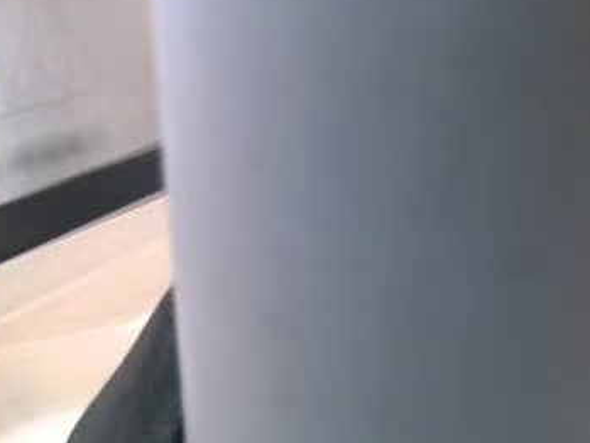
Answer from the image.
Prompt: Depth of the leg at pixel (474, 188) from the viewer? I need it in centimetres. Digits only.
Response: 4.4

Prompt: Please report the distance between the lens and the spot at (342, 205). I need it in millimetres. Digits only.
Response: 48

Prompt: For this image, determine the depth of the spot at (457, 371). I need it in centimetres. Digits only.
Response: 4.9

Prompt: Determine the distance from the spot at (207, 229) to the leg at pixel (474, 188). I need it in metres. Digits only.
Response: 0.023

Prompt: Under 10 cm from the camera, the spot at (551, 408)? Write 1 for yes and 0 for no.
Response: 1

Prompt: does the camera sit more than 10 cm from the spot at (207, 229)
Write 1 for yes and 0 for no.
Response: 0

